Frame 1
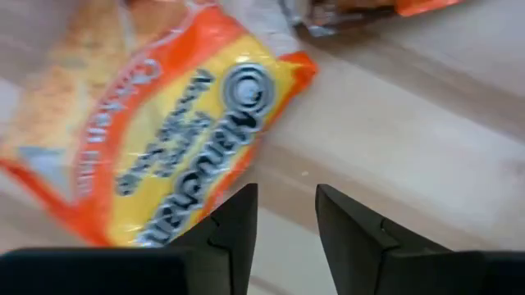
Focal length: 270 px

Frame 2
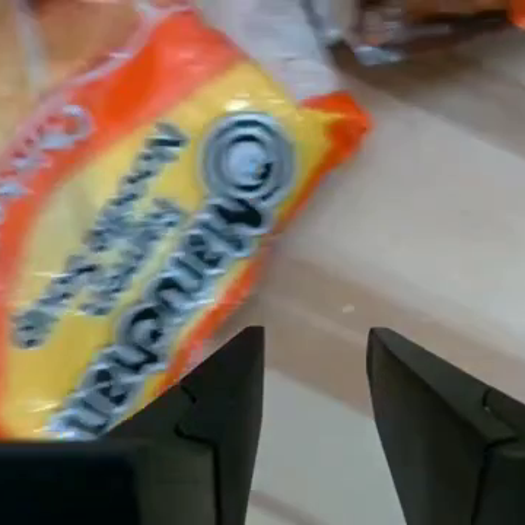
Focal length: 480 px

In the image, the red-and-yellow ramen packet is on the left.
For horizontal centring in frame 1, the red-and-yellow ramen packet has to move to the right.
